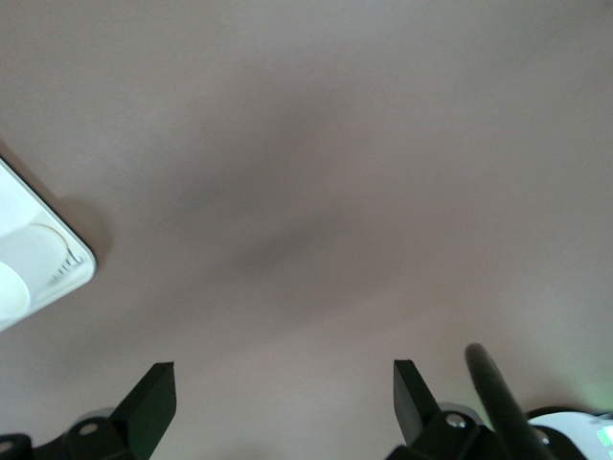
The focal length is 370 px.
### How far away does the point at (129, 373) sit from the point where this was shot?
About 528 mm.

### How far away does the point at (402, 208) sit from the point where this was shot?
About 395 mm.

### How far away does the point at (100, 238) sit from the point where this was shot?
About 423 mm.

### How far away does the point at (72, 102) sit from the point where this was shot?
About 353 mm.

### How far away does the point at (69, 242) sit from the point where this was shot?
About 422 mm.

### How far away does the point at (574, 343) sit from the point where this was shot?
About 477 mm.

